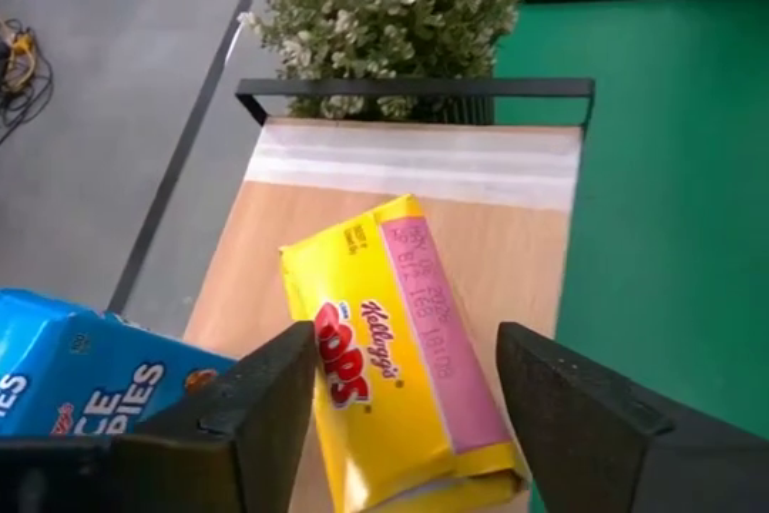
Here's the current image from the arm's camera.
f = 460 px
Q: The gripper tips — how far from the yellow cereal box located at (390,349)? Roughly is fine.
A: Around 1 cm.
